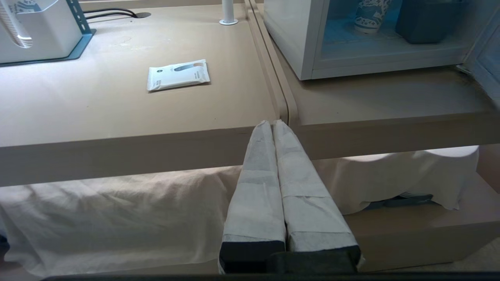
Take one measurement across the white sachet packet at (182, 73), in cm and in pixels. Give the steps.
Physical size ~ 12.3 cm
Edges: (148, 79), (207, 70)
Size in pixels = sqrt((207 - 148)**2 + (79 - 70)**2) = 60 px
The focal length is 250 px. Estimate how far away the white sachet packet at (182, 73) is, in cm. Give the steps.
Distance from the camera = focal length * physical size / size in pixels = 250 * 12.3 / 60 = 51.2 cm
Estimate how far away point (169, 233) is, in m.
0.76
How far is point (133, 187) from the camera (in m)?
0.73
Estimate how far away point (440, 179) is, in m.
0.76
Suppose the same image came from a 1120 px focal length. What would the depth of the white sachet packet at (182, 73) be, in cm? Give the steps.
Distance from the camera = focal length * physical size / size in pixels = 1120 * 12.3 / 60 = 229.6 cm
